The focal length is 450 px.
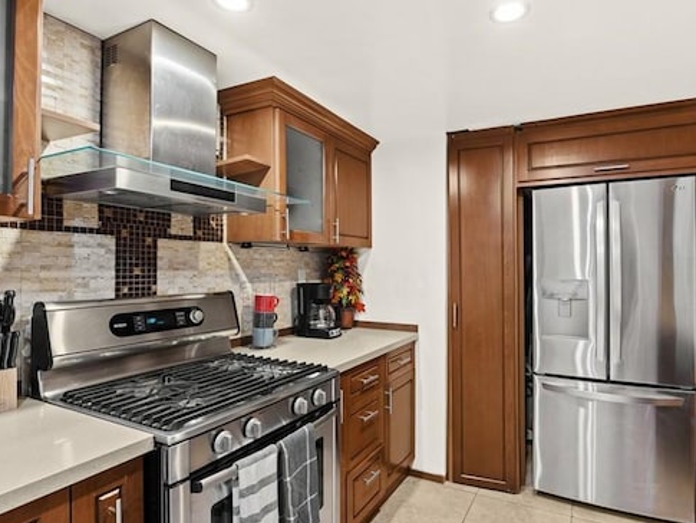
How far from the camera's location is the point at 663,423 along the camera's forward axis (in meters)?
2.21

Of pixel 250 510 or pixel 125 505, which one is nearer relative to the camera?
pixel 125 505

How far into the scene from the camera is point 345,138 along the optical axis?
2.73m

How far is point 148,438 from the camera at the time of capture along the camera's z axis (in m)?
1.16

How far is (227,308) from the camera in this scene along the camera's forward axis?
217 cm

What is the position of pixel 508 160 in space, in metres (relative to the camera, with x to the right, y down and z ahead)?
(0.96, -0.60, 2.62)

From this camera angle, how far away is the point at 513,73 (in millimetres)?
1940

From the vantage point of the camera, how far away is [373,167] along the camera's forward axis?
305 cm

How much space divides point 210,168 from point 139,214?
35cm

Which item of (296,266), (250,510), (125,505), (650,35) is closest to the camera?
(125,505)

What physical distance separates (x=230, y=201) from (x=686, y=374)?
2.36m

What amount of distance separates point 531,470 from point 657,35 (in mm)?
2487

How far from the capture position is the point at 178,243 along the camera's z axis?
6.78 feet

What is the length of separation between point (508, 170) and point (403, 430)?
1.69 m

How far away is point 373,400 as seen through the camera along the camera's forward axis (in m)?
2.30

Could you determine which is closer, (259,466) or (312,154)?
(259,466)

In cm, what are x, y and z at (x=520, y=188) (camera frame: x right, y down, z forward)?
(104, -43, 262)

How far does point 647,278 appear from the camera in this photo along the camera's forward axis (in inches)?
88.0

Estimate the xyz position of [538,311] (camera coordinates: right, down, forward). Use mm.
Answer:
(1113, 289, 2518)

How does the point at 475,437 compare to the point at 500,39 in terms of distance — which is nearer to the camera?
the point at 500,39

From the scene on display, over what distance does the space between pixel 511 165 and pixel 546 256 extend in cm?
58

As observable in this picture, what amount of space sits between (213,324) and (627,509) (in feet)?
7.80

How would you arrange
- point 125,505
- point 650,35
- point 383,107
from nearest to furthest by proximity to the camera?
point 125,505, point 650,35, point 383,107
